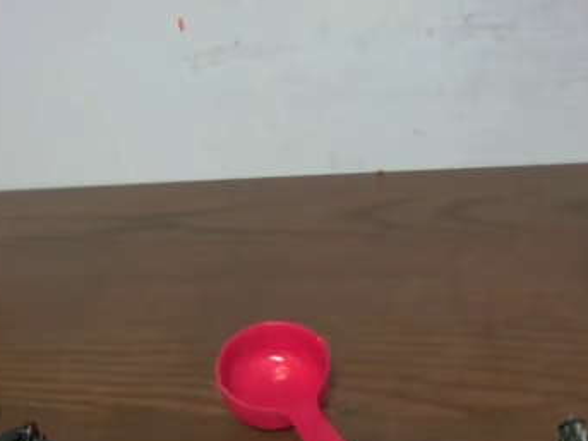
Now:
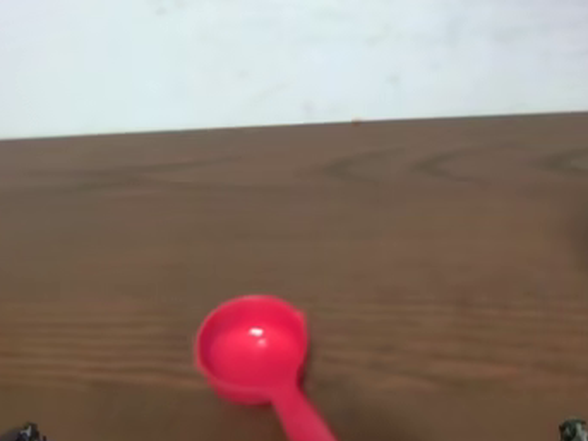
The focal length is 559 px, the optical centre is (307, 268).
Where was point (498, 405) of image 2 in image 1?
[528, 433]
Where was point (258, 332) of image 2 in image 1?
[279, 354]
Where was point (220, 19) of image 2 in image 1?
[251, 76]
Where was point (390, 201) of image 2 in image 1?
[413, 243]
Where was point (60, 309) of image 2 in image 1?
[85, 338]
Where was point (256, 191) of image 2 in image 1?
[281, 233]
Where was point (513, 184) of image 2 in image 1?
[536, 228]
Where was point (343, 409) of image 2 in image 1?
[367, 435]
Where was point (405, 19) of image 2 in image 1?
[426, 76]
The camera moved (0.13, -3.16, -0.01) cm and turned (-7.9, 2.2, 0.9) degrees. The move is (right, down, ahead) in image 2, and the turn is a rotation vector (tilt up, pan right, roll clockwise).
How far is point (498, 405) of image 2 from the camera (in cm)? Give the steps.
Same point in image 1: (528, 433)
Lens distortion: small
Without the rotation = (528, 433) rotated by (7.9, -2.2, -0.9) degrees = (499, 347)
Parallax in y = 347 - 405 = -58 px
Pixels from centre = 347 - 268 = 79 px
Depth = (focal length · move down - pixels from centre · move ahead) / parallax = (559 · (-3.16) - 79 · (-0.01)) / (-58) = (-1766.44 - (-0.79)) / (-58) = -1765.65 / (-58) = 30.4 cm
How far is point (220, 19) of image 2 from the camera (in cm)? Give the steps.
Same point in image 1: (251, 76)
Lens distortion: small
Without the rotation = (251, 76) rotated by (7.9, -2.2, -0.9) degrees = (221, -15)
Parallax in y = -15 - 19 = -34 px
Pixels from centre = -15 - 268 = -283 px
Depth = (focal length · move down - pixels from centre · move ahead) / parallax = (559 · (-3.16) - (-283) · (-0.01)) / (-34) = (-1766.44 - 2.83) / (-34) = -1769.27 / (-34) = 52.0 cm
